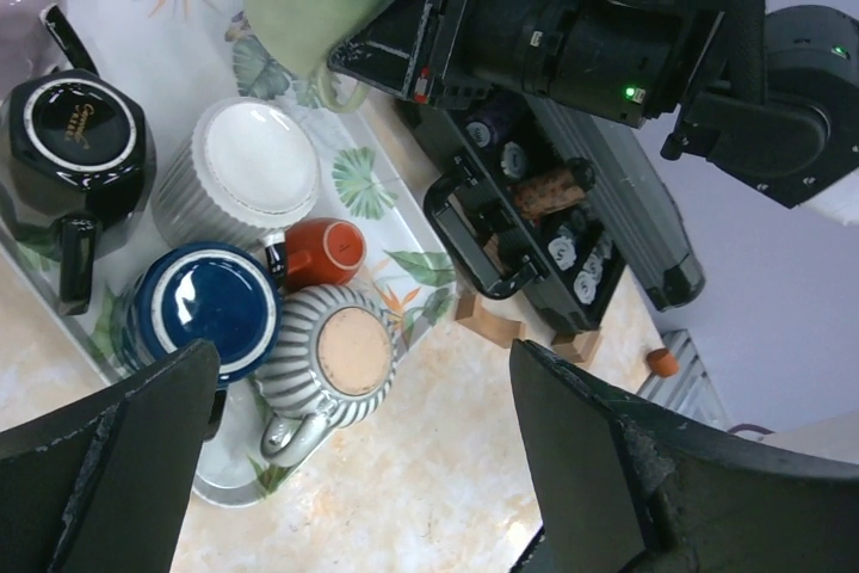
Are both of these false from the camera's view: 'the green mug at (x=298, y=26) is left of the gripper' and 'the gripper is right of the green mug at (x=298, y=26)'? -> no
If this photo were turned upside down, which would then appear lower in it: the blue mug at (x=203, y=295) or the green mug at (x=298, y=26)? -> the green mug
